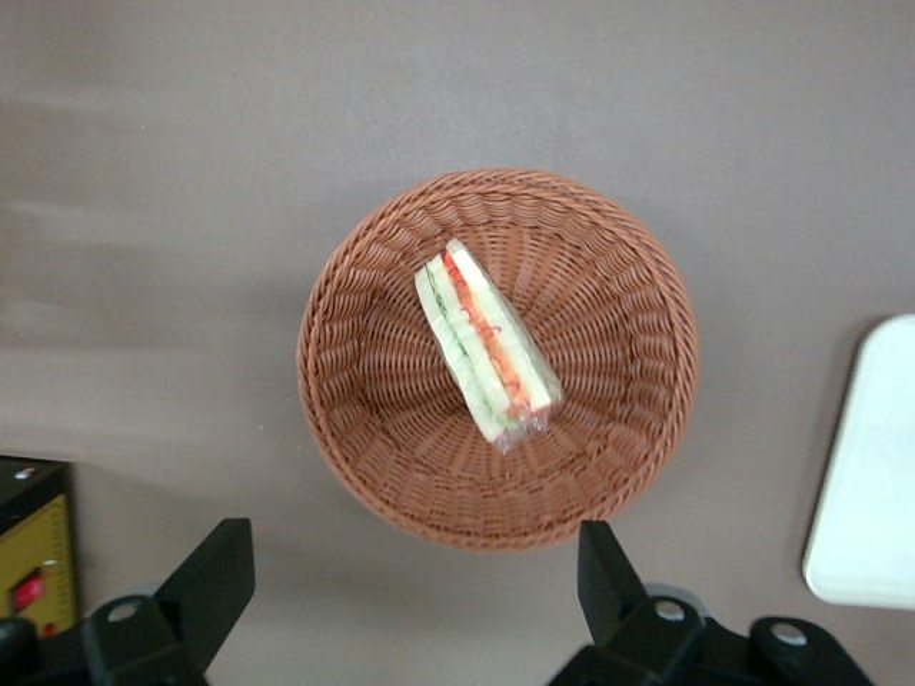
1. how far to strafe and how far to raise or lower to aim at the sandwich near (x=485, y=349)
right: 2.9 cm / up: 2.0 cm
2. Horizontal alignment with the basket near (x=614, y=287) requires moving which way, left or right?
right
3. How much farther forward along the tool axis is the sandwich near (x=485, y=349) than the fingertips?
approx. 20.0 cm
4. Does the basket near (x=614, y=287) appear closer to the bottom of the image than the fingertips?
no
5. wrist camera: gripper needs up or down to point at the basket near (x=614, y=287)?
up
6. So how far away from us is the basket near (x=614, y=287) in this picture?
approx. 43.2 cm
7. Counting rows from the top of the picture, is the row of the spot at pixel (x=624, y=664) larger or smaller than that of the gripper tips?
larger
